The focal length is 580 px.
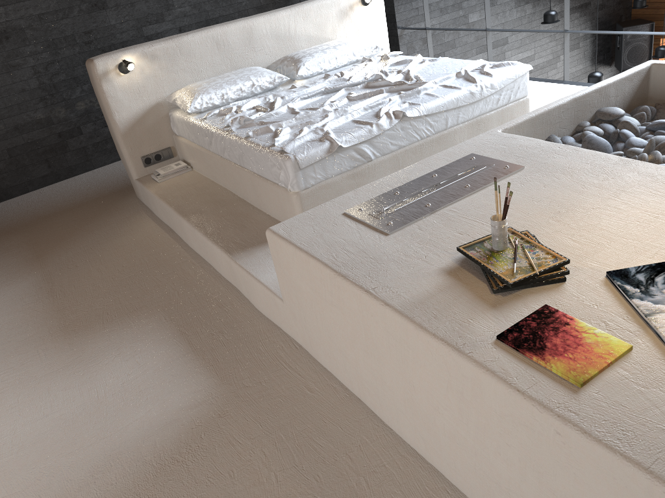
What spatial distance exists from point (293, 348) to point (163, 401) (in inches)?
23.1

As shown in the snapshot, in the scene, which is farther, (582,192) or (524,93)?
(524,93)

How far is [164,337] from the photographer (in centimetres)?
283

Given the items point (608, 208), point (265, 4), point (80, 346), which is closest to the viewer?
point (608, 208)

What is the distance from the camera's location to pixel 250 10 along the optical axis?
605 centimetres

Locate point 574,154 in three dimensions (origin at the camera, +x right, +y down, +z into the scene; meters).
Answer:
(1.01, -0.39, 2.40)

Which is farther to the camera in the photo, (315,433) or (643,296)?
(315,433)

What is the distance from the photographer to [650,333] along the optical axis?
139 centimetres

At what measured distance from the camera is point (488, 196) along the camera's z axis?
87.2 inches

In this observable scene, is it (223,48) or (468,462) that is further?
(223,48)

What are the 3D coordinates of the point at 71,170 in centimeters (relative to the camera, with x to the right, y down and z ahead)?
(-251, -74, 555)

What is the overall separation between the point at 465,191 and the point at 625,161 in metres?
0.63

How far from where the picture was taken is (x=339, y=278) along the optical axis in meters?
1.91

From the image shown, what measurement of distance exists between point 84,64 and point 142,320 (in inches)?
133

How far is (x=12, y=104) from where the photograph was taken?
5106 millimetres

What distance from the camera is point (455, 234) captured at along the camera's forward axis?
2.00m

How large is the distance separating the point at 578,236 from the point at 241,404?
141 cm

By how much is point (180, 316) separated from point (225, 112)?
1615 mm

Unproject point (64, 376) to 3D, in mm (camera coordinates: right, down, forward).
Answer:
(-1257, 604, 2702)

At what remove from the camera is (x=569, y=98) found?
304 centimetres

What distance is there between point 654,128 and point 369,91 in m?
1.69

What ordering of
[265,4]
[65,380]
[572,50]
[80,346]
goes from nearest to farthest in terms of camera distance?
[65,380]
[80,346]
[265,4]
[572,50]

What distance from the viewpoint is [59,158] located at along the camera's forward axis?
5453 millimetres
